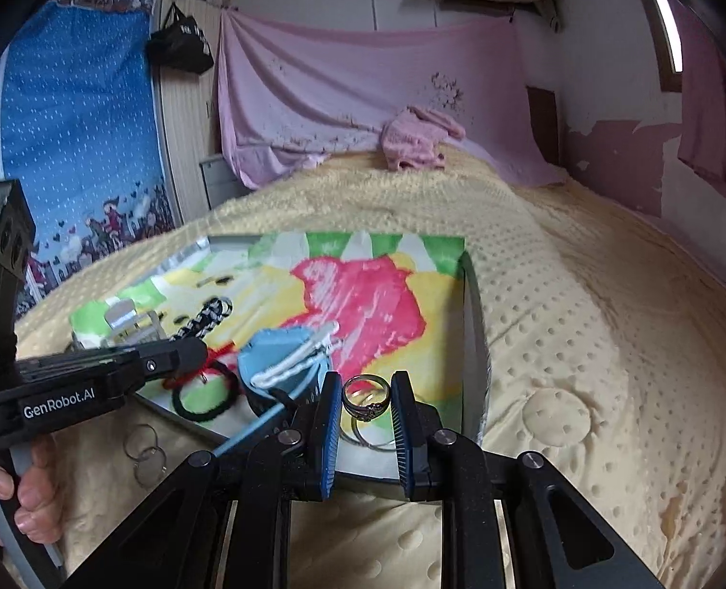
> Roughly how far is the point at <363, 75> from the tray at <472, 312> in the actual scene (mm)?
~1560 mm
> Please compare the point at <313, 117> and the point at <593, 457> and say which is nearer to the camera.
the point at <593, 457>
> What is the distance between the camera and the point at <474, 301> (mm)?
~220 mm
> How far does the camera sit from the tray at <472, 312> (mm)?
~215 mm
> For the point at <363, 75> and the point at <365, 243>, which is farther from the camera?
the point at <363, 75>
